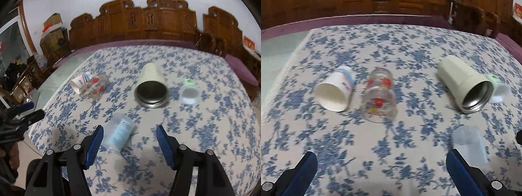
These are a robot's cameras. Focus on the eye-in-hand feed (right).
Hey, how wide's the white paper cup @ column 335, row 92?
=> 9.2 centimetres
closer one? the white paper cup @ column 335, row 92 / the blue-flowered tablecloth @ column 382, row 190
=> the blue-flowered tablecloth
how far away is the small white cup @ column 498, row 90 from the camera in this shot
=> 32.8 centimetres
